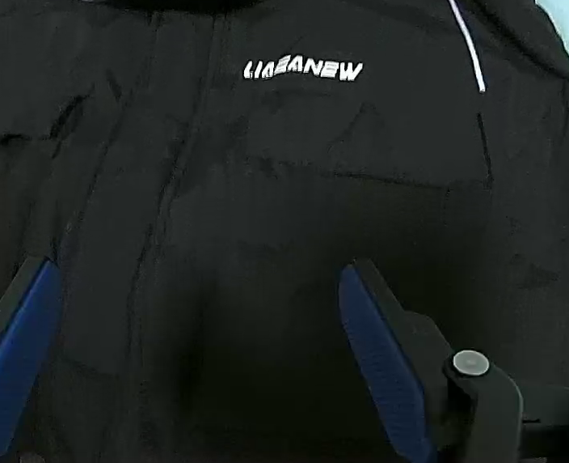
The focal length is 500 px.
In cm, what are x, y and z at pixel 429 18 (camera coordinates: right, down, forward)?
(9.0, -12.1, 26.7)

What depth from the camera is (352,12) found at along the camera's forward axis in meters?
0.273

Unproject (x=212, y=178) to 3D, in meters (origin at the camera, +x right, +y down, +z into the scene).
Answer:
(-0.036, -0.027, 0.249)

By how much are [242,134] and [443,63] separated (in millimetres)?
120

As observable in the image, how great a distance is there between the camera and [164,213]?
24.6 centimetres

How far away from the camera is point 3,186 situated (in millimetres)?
250

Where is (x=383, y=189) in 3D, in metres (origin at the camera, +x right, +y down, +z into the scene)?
(0.049, -0.020, 0.241)

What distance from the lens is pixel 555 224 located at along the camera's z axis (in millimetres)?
227

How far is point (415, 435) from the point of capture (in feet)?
0.250

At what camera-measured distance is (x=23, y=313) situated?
3.44 inches

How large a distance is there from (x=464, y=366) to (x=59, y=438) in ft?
0.656

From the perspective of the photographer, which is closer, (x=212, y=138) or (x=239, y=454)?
(x=239, y=454)

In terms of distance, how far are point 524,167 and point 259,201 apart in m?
0.138

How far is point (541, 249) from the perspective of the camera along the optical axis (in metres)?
0.225

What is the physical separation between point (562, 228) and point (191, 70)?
223mm

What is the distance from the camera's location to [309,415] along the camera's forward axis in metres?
0.211

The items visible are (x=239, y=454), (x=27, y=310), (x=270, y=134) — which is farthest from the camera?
(x=270, y=134)

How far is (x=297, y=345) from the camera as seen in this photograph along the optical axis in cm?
22.2

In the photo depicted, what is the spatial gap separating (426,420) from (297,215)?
17.1cm

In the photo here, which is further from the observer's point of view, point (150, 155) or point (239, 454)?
point (150, 155)

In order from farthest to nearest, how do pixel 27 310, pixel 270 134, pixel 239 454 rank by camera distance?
pixel 270 134 > pixel 239 454 > pixel 27 310
